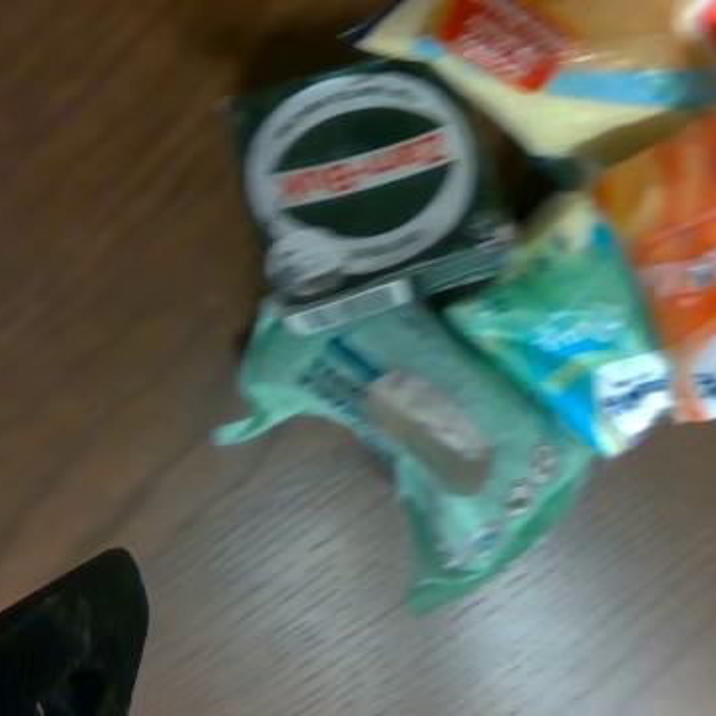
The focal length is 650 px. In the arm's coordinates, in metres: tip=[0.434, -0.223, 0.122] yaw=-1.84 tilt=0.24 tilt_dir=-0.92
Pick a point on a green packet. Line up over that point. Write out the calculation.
Green packet: at (380, 374)
Spot straight below the gripper: (410, 404)
Error right in the image: about -0.008 m
Error up in the image: about 0.009 m
Image right, in the arm's axes = (cos(yaw), sin(yaw)) = (cos(-1.84), sin(-1.84)) = (-0.266, -0.964)
Image up, in the arm's axes = (-sin(yaw), cos(yaw)) = (0.964, -0.266)
Move = error right * image right + error up * image up = -0.008 * (-0.266, -0.964) + 0.009 * (0.964, -0.266) = (0.011, 0.005) m
Goal = tip + move = (0.434, -0.223) + (0.011, 0.005) = (0.445, -0.218) m
Length of the move = sqrt(0.011^2 + 0.005^2) = 0.012 m
Lined up before the move (within 0.02 m)? 0.012 < 0.02, so yes
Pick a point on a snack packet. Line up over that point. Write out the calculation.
Snack packet: at (368, 172)
Spot straight below the gripper: (410, 404)
Error right in the image: about -0.009 m
Error up in the image: about 0.064 m
Image right, in the arm's axes = (cos(yaw), sin(yaw)) = (cos(-1.84), sin(-1.84)) = (-0.266, -0.964)
Image up, in the arm's axes = (-sin(yaw), cos(yaw)) = (0.964, -0.266)
Move = error right * image right + error up * image up = -0.009 * (-0.266, -0.964) + 0.064 * (0.964, -0.266) = (0.064, -0.008) m
Goal = tip + move = (0.434, -0.223) + (0.064, -0.008) = (0.498, -0.231) m
Length of the move = sqrt(0.064^2 + (-0.008)^2) = 0.064 m
Lined up before the move (within 0.02 m)? 0.064 >= 0.02, so no
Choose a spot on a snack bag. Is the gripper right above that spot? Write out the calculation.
Snack bag: at (713, 201)
Spot straight below the gripper: (410, 404)
Error right in the image: about 0.073 m
Error up in the image: about 0.056 m
Image right, in the arm's axes = (cos(yaw), sin(yaw)) = (cos(-1.84), sin(-1.84)) = (-0.266, -0.964)
Image up, in the arm's axes = (-sin(yaw), cos(yaw)) = (0.964, -0.266)
Move = error right * image right + error up * image up = 0.073 * (-0.266, -0.964) + 0.056 * (0.964, -0.266) = (0.035, -0.085) m
Goal = tip + move = (0.434, -0.223) + (0.035, -0.085) = (0.469, -0.308) m
Length of the move = sqrt(0.035^2 + (-0.085)^2) = 0.092 m
Lined up (within 0.02 m)? 0.092 >= 0.02, so no
